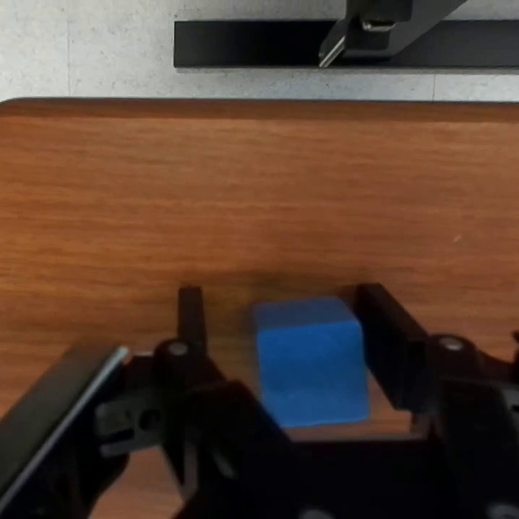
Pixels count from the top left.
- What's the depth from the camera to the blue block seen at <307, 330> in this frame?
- 15.3 centimetres
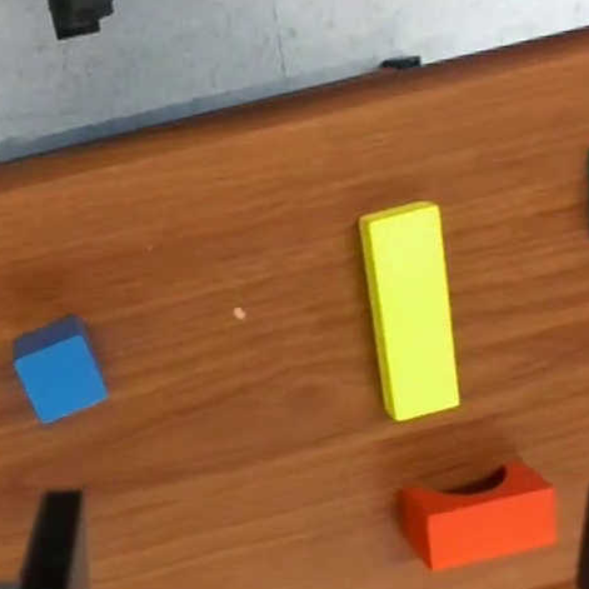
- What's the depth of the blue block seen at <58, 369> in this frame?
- 34.1 centimetres
